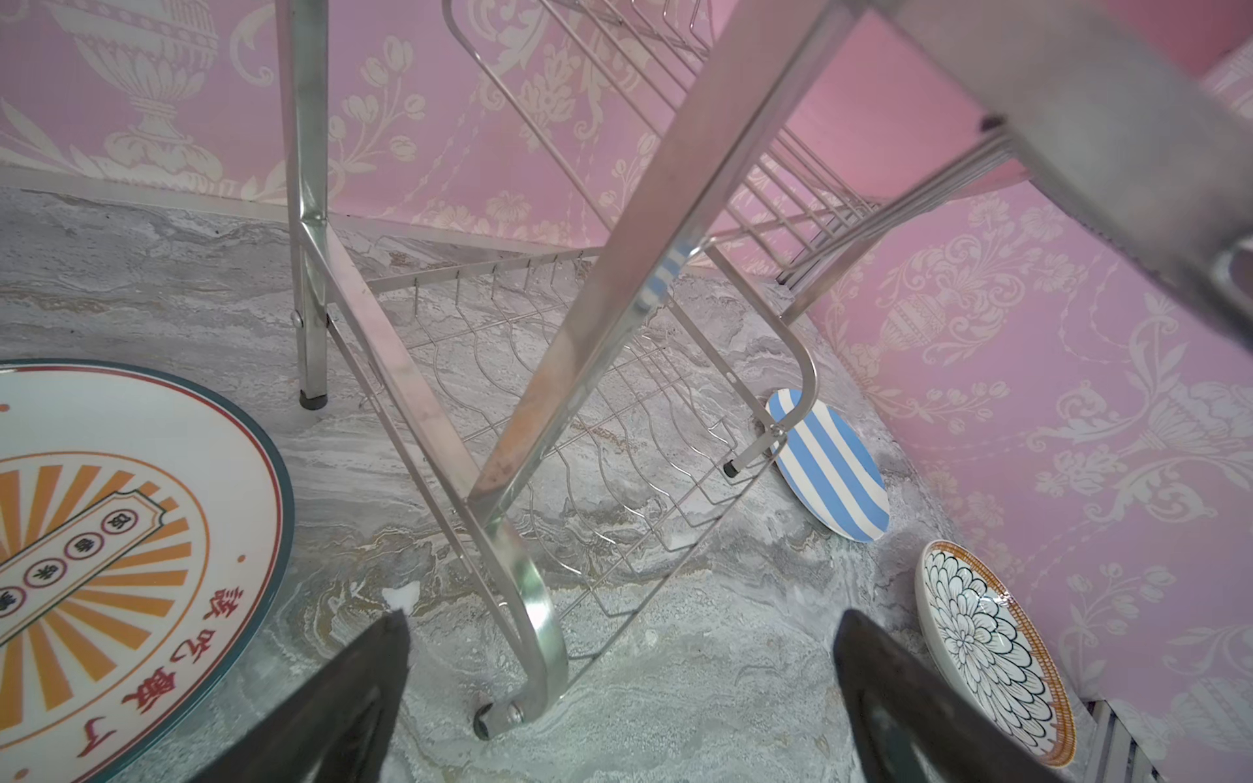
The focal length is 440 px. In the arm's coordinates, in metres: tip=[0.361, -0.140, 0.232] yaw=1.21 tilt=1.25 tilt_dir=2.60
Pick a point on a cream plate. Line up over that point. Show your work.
Cream plate: pixel (145, 487)
Where the gripper would land: (429, 738)
Offset right in the picture ~ -0.174 m
Offset up in the picture ~ 0.094 m
Picture right, in the arm's axes = (cos(yaw), sin(yaw)) = (cos(1.21), sin(1.21)) = (0.353, 0.936)
Picture up, in the arm's axes = (-sin(yaw), cos(yaw)) = (-0.936, 0.353)
Move = offset right * picture right + offset up * picture up = -0.174 * (0.353, 0.936) + 0.094 * (-0.936, 0.353) = (-0.149, -0.130) m
Goal = tip + move = (0.361, -0.140) + (-0.149, -0.130) = (0.212, -0.270) m
Length of the move = sqrt((-0.149)**2 + (-0.130)**2) = 0.198 m
Already lined up (within 0.02 m)? 0.198 >= 0.02, so no
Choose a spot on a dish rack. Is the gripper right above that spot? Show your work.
Dish rack: pixel (568, 360)
Where the gripper would land: (429, 738)
Offset right in the picture ~ -0.025 m, ignoring height (the point only appears right of the landing spot because of the viewpoint)
Offset up in the picture ~ 0.047 m
Picture right, in the arm's axes = (cos(yaw), sin(yaw)) = (cos(1.21), sin(1.21)) = (0.353, 0.936)
Picture up, in the arm's axes = (-sin(yaw), cos(yaw)) = (-0.936, 0.353)
Move = offset right * picture right + offset up * picture up = -0.025 * (0.353, 0.936) + 0.047 * (-0.936, 0.353) = (-0.053, -0.007) m
Goal = tip + move = (0.361, -0.140) + (-0.053, -0.007) = (0.308, -0.147) m
Length of the move = sqrt((-0.053)**2 + (-0.007)**2) = 0.053 m
Lined up (within 0.02 m)? 0.053 >= 0.02, so no
